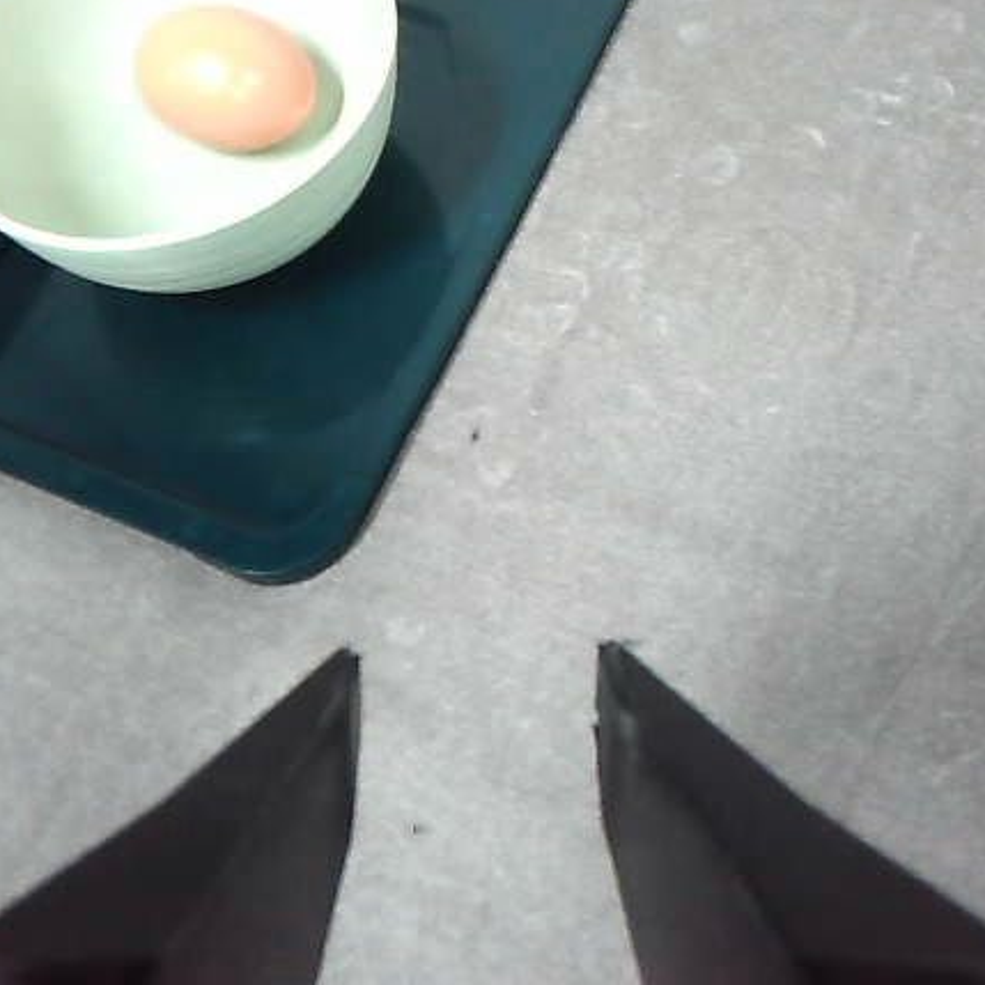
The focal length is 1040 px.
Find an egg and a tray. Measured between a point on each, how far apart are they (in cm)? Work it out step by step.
Egg: pixel (221, 72), depth ≈ 31.3 cm
Tray: pixel (233, 421), depth ≈ 30.5 cm
Offset across the image ≈ 10.5 cm
Depth offset = 31.3 − 30.5 = 0.8 cm
Straight-line distance = √(offset across the image² + depth offset²) = √(10.5² + 0.8²) = 10.5 cm
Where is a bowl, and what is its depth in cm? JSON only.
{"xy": [49, 145], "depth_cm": 32.6}
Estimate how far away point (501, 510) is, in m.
0.288
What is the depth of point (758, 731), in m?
0.256
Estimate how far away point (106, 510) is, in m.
0.293
